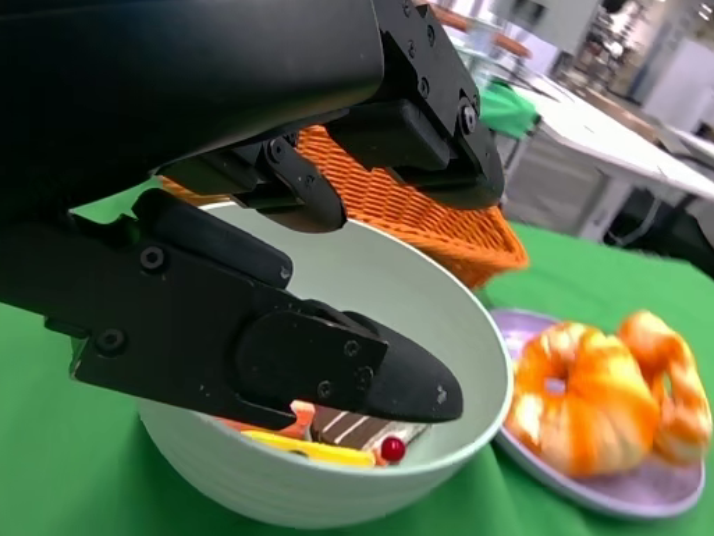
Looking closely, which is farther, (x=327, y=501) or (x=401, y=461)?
(x=401, y=461)

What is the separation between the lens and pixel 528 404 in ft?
1.261

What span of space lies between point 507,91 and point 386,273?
0.877m

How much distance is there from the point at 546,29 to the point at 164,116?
1.562 metres

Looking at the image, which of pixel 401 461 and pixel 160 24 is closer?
pixel 160 24

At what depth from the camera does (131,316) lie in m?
0.102

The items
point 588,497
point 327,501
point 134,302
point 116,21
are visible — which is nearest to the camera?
point 116,21

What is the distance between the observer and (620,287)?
666 millimetres

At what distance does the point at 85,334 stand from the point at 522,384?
0.356 meters

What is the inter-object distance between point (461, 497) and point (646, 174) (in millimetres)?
1167

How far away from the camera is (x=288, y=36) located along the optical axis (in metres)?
0.087

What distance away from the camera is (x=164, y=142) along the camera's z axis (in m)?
0.079

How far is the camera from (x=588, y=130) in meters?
1.359

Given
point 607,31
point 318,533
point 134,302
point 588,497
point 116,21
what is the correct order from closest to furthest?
point 116,21 < point 134,302 < point 318,533 < point 588,497 < point 607,31

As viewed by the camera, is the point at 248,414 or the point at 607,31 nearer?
the point at 248,414

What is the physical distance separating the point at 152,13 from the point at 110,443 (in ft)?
0.870

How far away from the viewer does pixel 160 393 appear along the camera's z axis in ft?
0.352

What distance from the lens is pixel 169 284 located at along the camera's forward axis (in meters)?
0.106

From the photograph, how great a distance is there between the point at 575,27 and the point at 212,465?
142.0 cm

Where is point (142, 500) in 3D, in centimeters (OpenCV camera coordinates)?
(-10.1, 11.0, 26.8)

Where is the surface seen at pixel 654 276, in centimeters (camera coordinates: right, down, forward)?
(42.1, 1.2, 74.0)

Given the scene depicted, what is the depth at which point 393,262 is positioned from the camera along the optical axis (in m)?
0.362

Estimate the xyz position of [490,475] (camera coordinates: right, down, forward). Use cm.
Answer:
(8.5, 13.2, 34.7)
